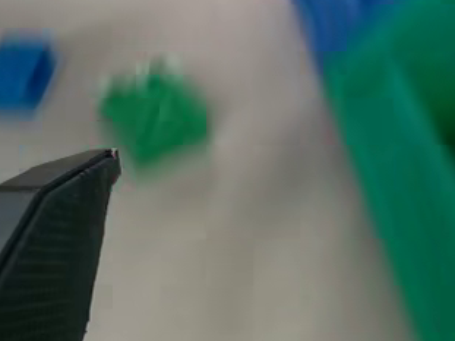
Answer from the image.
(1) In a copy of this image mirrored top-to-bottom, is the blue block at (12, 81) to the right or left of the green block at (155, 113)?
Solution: left
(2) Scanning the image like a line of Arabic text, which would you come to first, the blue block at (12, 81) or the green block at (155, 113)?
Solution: the green block
